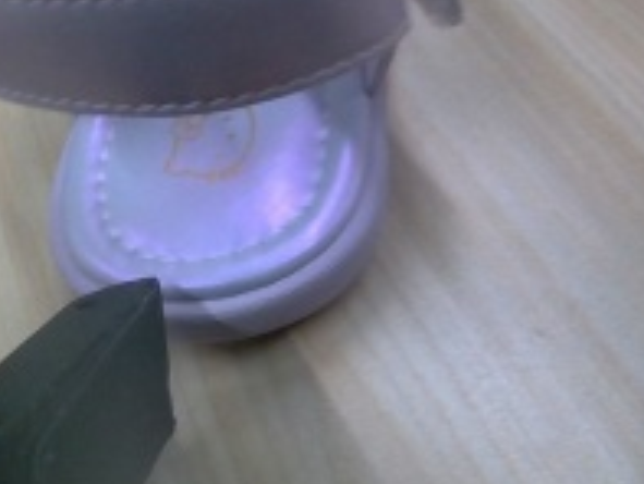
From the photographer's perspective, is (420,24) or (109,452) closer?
(109,452)

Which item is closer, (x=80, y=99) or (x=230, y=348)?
(x=80, y=99)

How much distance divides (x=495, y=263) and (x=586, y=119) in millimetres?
35

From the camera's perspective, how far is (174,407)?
0.109 m

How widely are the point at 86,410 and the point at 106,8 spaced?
39mm

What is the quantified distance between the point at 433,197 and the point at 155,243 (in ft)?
0.155

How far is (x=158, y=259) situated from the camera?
0.107 m

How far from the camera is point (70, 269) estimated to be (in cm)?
11.1

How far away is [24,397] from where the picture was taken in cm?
6.5

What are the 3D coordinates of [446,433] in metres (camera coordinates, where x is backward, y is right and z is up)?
(-0.101, 0.018, -0.028)

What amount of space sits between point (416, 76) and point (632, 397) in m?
0.073

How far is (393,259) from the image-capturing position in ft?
0.386

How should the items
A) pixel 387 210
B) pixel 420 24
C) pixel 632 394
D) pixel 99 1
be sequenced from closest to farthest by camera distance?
pixel 99 1, pixel 632 394, pixel 387 210, pixel 420 24

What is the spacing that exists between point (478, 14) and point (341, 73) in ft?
0.254

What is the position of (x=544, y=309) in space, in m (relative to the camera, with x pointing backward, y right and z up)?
(-0.109, 0.035, -0.011)

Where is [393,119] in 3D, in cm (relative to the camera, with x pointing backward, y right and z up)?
(-13.4, 1.4, 2.3)

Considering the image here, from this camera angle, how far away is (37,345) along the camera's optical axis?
75mm

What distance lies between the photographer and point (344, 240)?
0.105 meters

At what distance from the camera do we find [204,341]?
0.109m

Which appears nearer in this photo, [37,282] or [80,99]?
[80,99]

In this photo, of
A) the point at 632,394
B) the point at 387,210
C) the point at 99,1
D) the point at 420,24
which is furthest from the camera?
the point at 420,24

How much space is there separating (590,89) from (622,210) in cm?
2.8

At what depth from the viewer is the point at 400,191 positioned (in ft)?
0.410
